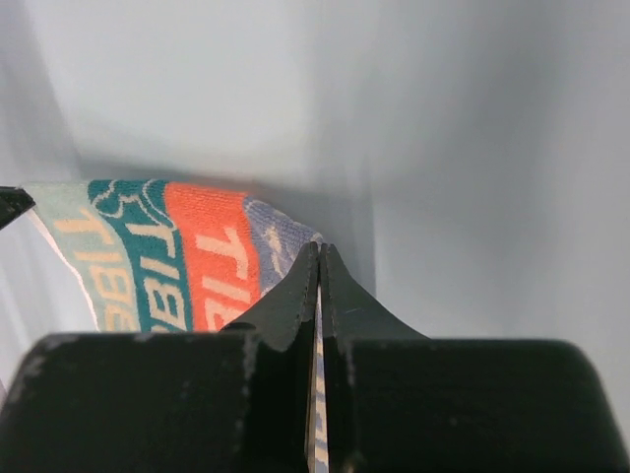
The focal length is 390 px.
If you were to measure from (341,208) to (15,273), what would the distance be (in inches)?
16.97

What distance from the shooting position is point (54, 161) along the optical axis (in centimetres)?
32.1

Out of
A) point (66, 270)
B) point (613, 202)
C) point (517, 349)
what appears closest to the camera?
point (517, 349)

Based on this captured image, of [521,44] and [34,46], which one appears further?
[34,46]

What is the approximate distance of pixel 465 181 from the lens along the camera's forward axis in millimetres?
157

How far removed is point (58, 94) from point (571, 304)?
1.190ft

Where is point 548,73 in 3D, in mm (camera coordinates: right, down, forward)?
(80, -58, 133)

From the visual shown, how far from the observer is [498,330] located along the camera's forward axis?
0.164m

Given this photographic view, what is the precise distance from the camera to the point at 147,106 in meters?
0.246

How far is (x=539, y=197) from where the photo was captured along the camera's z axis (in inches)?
5.68

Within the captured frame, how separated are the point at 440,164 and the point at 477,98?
0.028 m

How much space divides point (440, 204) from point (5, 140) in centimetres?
40.8

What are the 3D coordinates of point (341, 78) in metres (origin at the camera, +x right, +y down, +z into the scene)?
(0.010, -0.073, 0.174)

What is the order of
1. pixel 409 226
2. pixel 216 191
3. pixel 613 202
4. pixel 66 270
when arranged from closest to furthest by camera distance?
pixel 613 202 → pixel 409 226 → pixel 216 191 → pixel 66 270

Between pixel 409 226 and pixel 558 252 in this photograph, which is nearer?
pixel 558 252

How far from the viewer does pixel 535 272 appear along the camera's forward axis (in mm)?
152

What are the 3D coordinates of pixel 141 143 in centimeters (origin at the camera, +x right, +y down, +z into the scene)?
(-12.0, -6.5, 25.7)

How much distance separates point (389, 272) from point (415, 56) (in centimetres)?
9.5

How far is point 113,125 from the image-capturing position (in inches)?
10.59

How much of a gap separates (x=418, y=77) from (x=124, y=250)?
245 mm

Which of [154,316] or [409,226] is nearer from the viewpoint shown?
[409,226]

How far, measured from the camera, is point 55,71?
0.953ft

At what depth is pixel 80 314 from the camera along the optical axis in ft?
1.213
